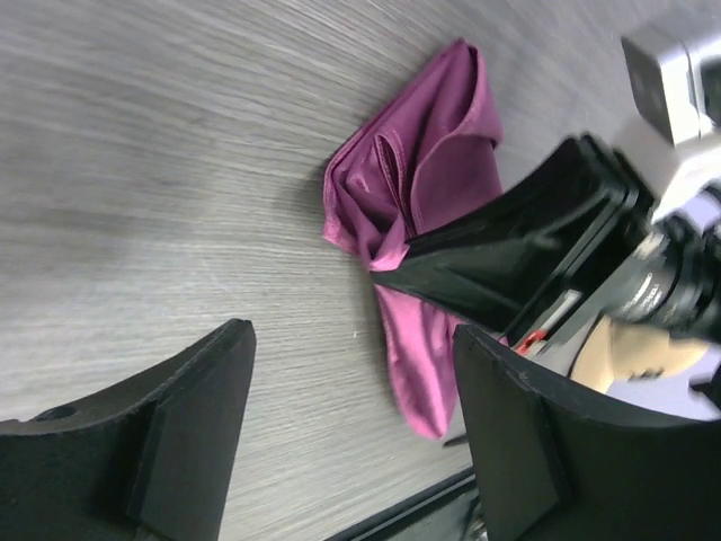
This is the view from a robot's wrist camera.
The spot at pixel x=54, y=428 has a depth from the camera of 5.9 cm.
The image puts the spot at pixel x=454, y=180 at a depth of 26.6 cm.
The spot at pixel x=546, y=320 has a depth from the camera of 21.9 cm.
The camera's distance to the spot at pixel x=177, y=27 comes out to 15.4 cm.
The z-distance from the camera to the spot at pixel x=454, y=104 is 23.9 cm.
